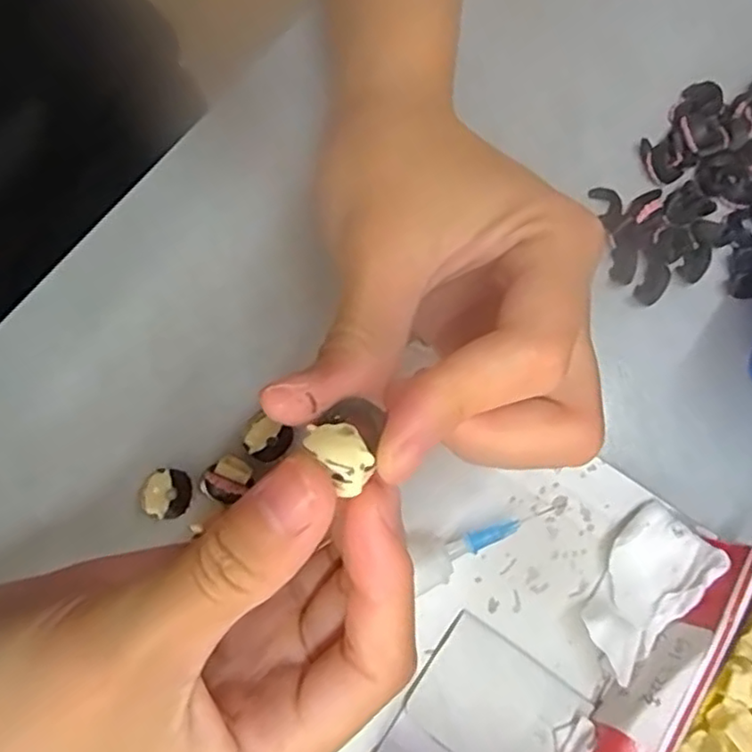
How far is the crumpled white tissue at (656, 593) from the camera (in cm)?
21.9
